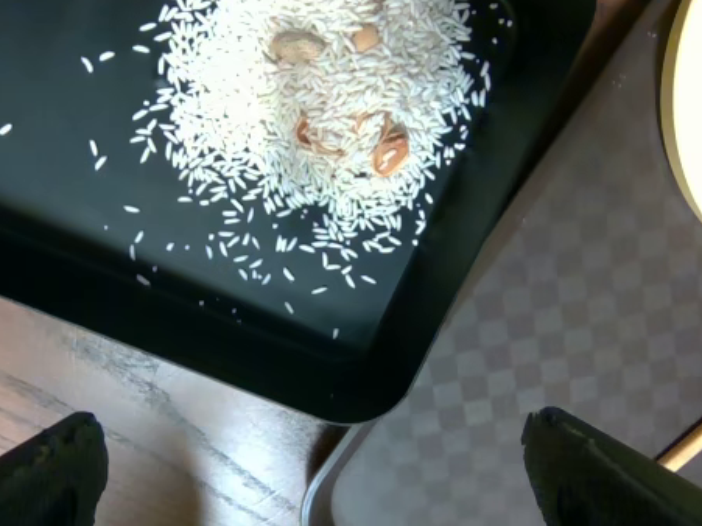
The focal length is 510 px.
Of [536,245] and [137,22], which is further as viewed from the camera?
[536,245]

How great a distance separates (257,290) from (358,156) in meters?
0.071

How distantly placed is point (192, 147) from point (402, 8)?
9.8cm

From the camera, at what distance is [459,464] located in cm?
24.6

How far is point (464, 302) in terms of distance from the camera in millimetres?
228

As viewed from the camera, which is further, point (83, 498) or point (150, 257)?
point (150, 257)

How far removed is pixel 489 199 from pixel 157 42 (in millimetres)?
141

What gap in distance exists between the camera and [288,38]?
0.629 ft

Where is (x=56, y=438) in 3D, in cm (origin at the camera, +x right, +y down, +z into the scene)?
(-4.8, 2.8, 7.8)

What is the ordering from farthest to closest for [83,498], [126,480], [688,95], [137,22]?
[126,480]
[688,95]
[137,22]
[83,498]

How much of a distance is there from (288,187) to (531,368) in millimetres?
137

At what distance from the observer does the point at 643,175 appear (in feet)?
0.735

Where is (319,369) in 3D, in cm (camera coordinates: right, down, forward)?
(-1.4, 4.6, 21.8)

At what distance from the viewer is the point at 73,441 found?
0.273 feet

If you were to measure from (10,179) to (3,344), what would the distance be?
2.94 inches

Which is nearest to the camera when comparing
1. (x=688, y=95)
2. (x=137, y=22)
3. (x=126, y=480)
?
(x=137, y=22)

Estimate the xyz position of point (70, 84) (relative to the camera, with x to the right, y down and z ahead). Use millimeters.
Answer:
(-111, -71, 190)

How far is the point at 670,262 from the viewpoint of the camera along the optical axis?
0.768 ft

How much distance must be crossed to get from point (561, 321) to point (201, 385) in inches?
6.52

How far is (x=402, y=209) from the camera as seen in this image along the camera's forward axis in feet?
0.706

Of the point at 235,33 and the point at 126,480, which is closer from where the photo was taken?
the point at 235,33

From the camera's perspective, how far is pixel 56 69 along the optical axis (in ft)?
0.619

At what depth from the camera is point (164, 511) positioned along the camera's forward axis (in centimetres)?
24.1
